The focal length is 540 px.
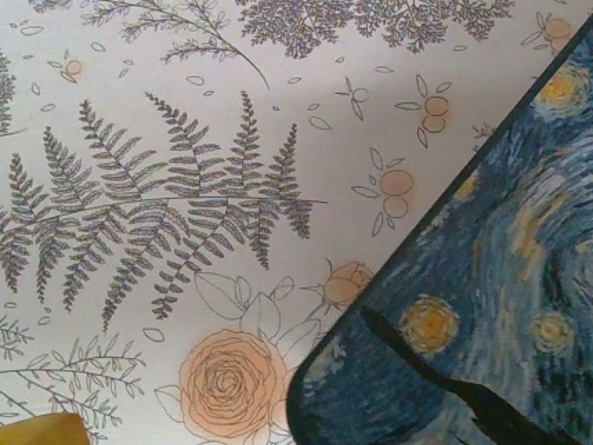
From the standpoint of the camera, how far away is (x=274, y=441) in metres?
0.193

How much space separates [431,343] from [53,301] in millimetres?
165

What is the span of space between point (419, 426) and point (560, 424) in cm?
3.1

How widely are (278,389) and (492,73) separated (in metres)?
0.152

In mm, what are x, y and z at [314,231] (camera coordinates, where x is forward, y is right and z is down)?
(212, 7, 4)

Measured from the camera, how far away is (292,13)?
24.4 centimetres

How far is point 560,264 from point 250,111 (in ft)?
0.492

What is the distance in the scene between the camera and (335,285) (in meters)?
0.205

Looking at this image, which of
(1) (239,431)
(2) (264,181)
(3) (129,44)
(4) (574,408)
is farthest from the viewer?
(3) (129,44)

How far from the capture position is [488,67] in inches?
8.61

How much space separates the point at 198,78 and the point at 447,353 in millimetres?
172

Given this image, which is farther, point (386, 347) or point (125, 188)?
point (125, 188)

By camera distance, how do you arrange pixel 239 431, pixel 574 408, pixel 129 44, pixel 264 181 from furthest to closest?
1. pixel 129 44
2. pixel 264 181
3. pixel 239 431
4. pixel 574 408

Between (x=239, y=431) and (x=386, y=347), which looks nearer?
(x=386, y=347)

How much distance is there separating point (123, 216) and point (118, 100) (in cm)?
5.5

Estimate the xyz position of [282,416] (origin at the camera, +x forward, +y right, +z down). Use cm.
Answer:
(19.5, -0.5, 7.1)

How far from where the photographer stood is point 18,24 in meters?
0.270

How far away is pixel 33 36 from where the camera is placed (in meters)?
0.266

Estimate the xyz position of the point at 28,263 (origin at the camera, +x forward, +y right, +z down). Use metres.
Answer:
(0.232, -0.110, 0.017)

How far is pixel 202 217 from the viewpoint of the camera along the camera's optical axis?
0.223m

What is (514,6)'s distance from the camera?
22.5 centimetres

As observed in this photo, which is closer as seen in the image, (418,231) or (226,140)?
(418,231)

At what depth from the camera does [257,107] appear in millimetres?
233
